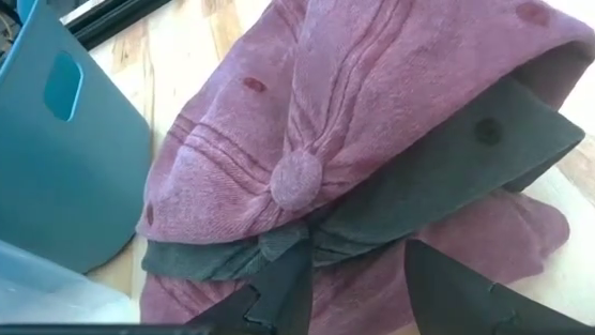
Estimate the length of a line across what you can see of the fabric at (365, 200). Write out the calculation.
Physical size ≈ 12.8 cm
Endpoints: (194, 279), (557, 113)
Apparent size = sqrt((557 - 194)^2 + (279 - 113)^2) = 399 px
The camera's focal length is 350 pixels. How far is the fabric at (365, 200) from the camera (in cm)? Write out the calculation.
Distance = focal length * physical size / apparent size = 350 * 12.8 / 399 = 11.2 cm
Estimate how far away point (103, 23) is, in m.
0.461
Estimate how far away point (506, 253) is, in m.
0.118
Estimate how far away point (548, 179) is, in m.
0.171
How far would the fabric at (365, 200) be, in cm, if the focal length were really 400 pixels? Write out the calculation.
Distance = focal length * physical size / apparent size = 400 * 12.8 / 399 = 12.8 cm
